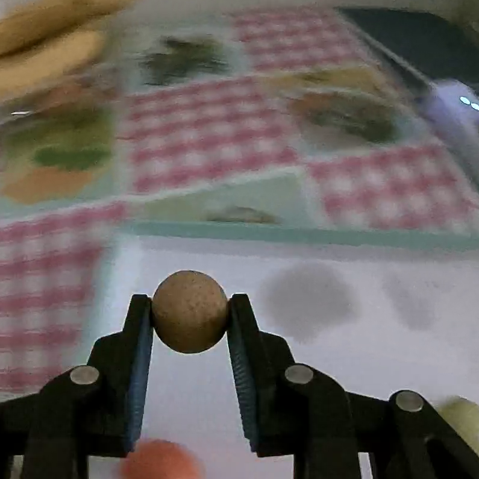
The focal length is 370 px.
How wide is the small round rough brown fruit, for grasping purposes?
=> 0.023 metres.
Which of the small round rough brown fruit and the white tray is at the front, depth-wise?
=> The small round rough brown fruit.
